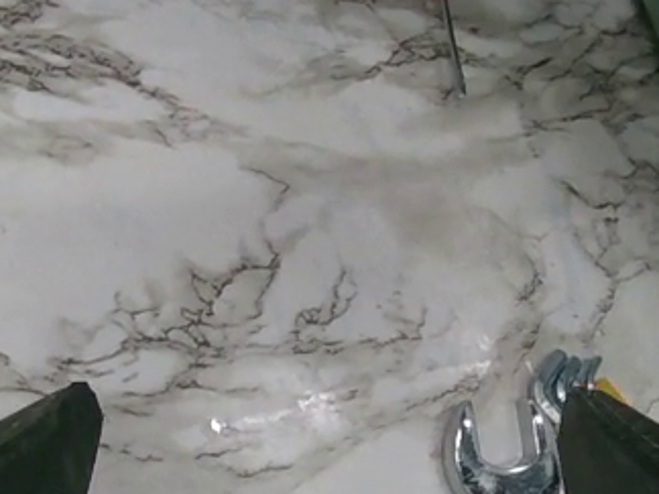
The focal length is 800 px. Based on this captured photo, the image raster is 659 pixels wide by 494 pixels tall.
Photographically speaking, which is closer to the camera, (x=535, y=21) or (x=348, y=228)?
(x=348, y=228)

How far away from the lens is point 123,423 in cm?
23.4

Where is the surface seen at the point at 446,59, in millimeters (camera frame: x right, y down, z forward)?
(47, -75, 326)

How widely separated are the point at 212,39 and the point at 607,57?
17.9 centimetres

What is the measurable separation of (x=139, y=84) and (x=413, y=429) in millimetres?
149

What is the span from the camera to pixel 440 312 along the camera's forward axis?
28.3 centimetres

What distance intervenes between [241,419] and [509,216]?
133mm

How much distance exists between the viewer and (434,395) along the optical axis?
0.884ft

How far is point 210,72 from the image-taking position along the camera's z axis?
0.944ft

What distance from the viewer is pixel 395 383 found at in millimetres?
267

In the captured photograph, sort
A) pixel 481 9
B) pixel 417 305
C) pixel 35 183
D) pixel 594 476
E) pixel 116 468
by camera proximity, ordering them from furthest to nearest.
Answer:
pixel 481 9, pixel 417 305, pixel 35 183, pixel 116 468, pixel 594 476

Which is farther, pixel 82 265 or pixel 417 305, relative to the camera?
pixel 417 305

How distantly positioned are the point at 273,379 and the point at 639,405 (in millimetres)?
144

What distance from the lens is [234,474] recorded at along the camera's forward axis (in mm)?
238

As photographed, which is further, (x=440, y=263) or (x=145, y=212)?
(x=440, y=263)

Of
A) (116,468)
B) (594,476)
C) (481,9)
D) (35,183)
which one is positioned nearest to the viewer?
(594,476)

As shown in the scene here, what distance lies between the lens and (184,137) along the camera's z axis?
275 millimetres

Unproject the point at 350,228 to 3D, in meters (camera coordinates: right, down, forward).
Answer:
(0.008, -0.006, 0.283)

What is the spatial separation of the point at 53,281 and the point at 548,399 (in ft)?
0.56

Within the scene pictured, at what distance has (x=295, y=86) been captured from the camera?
0.976ft

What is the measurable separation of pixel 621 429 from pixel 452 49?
0.24m

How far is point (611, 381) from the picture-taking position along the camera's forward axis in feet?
0.97

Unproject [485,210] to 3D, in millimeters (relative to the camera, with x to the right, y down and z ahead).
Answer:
(60, -14, 306)
